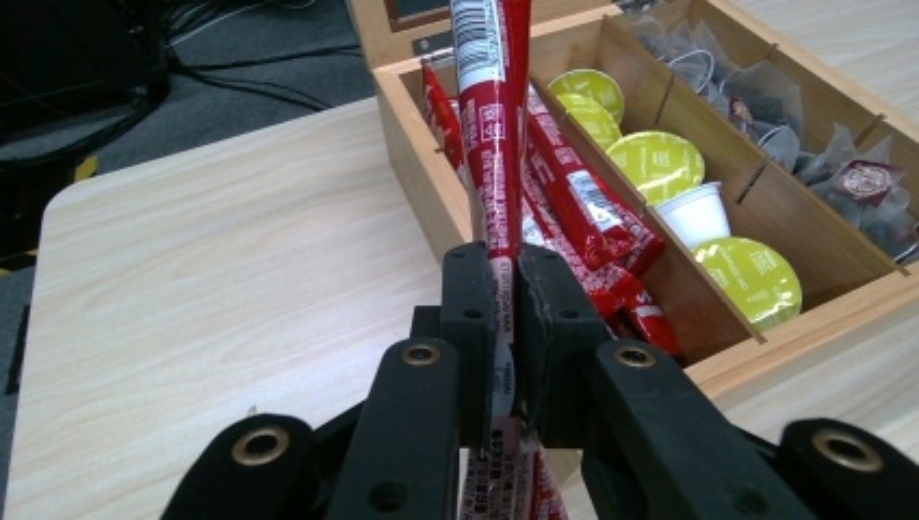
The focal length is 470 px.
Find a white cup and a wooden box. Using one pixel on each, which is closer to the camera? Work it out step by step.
White cup: at (694, 215), depth ≈ 22.8 cm
Wooden box: at (833, 271), depth ≈ 20.4 cm
Compare the depths: 20.4 < 22.8
Closer to the camera: wooden box
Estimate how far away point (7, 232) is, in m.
1.14
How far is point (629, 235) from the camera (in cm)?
19.9
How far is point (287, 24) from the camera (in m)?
1.64
